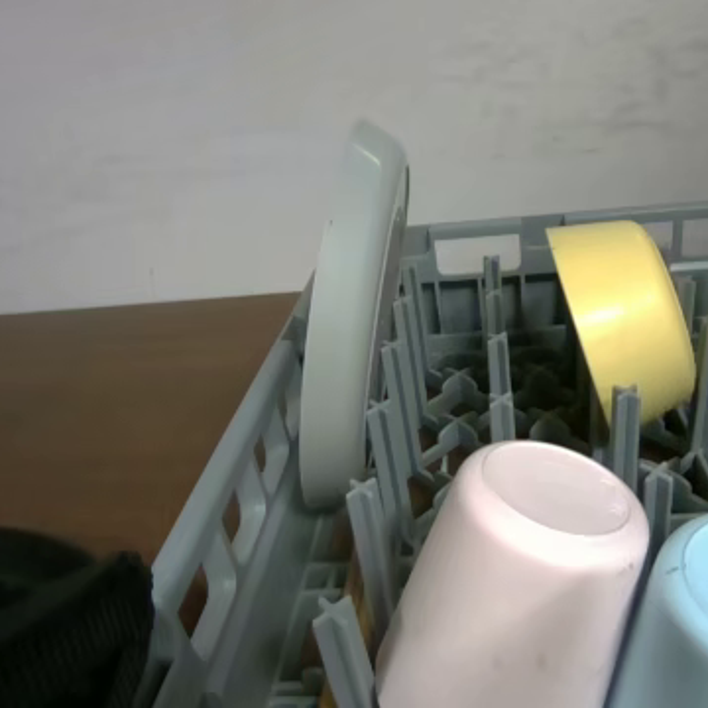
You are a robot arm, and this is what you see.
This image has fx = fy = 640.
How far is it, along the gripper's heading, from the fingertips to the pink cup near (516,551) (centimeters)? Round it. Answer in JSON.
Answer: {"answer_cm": 6}
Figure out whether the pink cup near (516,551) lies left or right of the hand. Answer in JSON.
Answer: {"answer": "right"}
